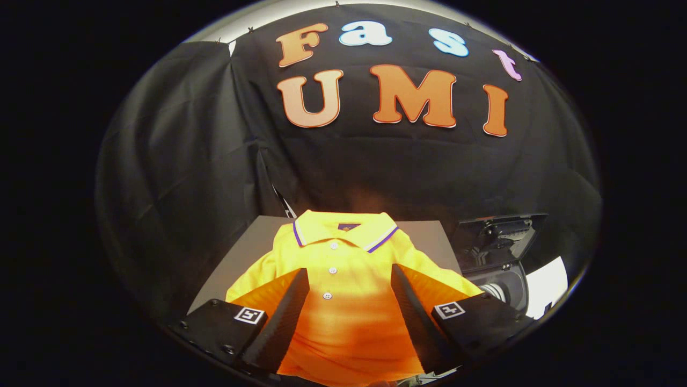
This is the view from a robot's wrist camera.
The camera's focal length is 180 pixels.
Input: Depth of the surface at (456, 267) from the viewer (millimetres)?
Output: 205 mm, roughly.
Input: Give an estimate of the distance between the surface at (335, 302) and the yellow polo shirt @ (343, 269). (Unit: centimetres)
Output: Best guess: 4.4 cm.
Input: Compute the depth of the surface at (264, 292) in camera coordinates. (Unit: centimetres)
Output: 9.9 cm from the camera.
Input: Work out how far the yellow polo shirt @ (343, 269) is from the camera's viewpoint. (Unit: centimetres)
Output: Close to 17.5 cm.
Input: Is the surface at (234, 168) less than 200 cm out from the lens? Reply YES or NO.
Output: YES.
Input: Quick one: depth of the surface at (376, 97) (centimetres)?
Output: Depth: 64.1 cm.
